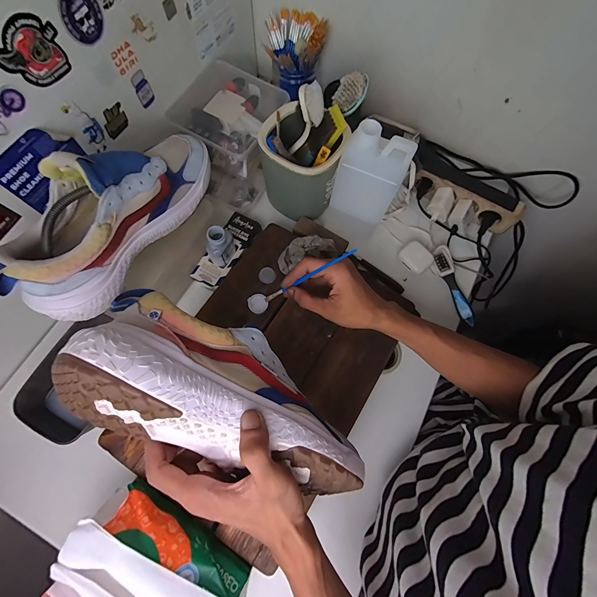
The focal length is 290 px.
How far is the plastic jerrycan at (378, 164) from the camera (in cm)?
41.6
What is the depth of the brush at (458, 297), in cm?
51.2
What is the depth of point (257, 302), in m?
0.45
